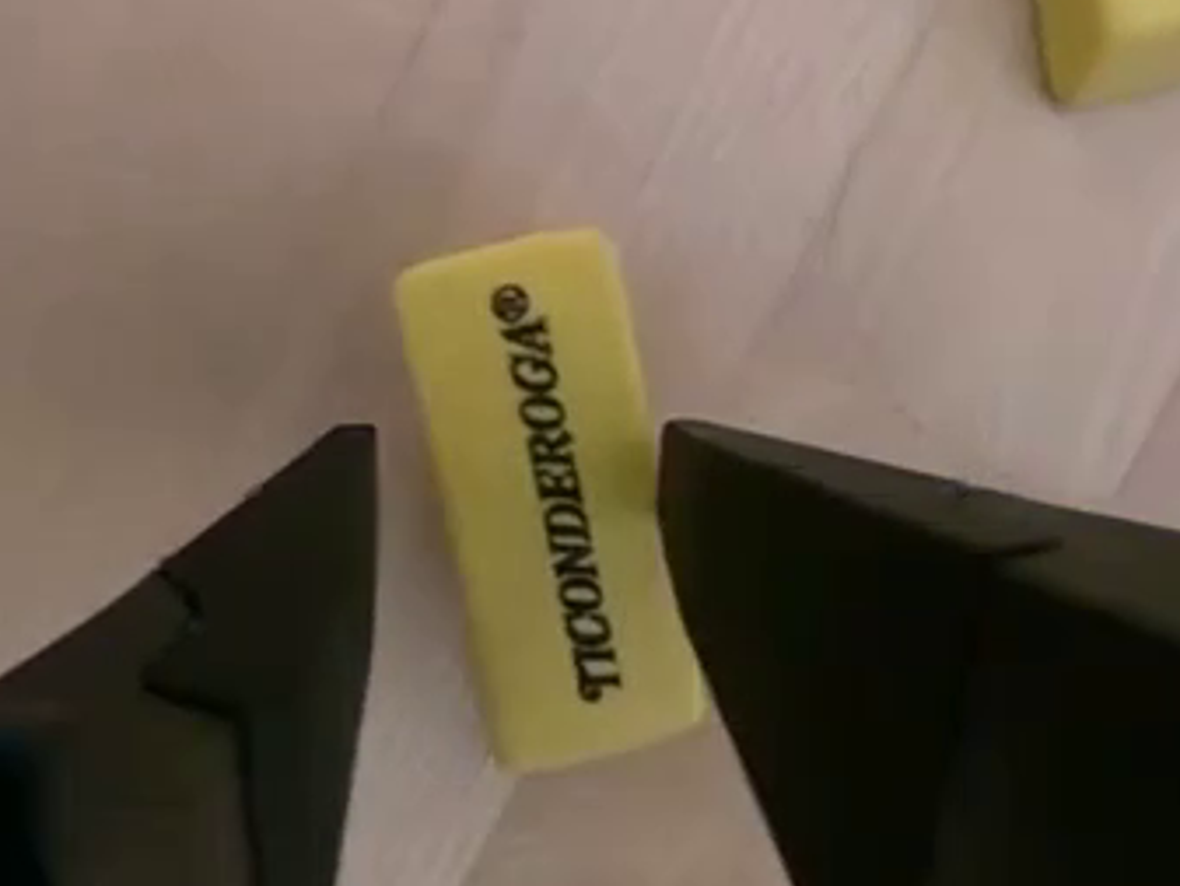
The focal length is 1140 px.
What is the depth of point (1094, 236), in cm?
11.9
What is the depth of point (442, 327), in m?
0.104
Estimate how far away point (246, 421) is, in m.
0.111
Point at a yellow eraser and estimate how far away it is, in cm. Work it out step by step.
Position in the image: (540, 488)
Endpoints: (498, 241), (610, 758)
Span in the image = √((610 - 498)² + (758 - 241)²) = 529 px
Real span ≈ 5.2 cm
Depth = focal length × real span / span in the image = 1140 × 5.2 / 529 = 11.2 cm
